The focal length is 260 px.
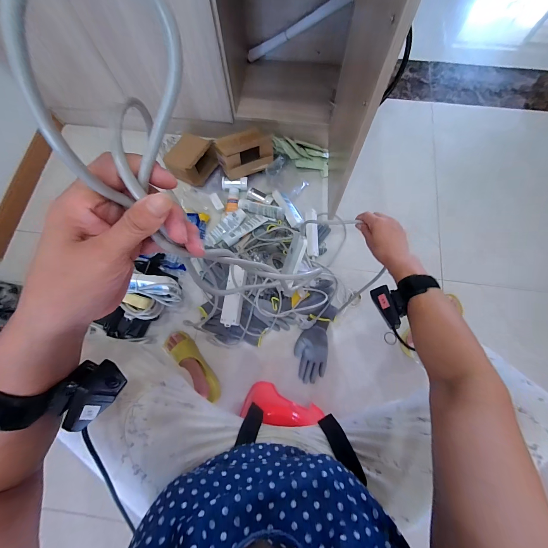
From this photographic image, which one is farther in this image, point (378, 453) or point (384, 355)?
point (384, 355)

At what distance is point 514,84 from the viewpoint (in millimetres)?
1166

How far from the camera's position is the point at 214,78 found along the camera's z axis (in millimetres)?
831

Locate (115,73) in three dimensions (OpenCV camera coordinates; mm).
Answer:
(-501, -633, 827)

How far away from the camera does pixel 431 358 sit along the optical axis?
349mm

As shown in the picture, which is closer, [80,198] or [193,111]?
[80,198]

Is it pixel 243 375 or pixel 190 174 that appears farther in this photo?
pixel 190 174

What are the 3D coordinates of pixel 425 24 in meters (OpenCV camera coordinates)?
(0.813, -1.337, 1.402)

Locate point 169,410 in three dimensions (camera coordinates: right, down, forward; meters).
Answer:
(-0.166, 0.217, 0.417)

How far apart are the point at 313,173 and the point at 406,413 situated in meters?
0.87

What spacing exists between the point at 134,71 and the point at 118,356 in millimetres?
881

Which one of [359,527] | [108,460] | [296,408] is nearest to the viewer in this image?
[359,527]

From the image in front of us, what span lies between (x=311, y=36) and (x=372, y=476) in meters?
1.32

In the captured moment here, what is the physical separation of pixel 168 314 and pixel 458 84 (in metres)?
1.56

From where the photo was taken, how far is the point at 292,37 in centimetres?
96.7

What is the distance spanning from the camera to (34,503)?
0.25 m

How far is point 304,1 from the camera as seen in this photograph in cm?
86.8

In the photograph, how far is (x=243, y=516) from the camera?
0.871ft

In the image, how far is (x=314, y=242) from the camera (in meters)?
0.92

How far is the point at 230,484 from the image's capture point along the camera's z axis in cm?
31.1

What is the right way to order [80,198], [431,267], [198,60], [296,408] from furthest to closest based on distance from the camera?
[431,267]
[198,60]
[296,408]
[80,198]

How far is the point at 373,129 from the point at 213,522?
1.25 meters

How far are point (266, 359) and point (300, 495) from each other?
0.56 meters
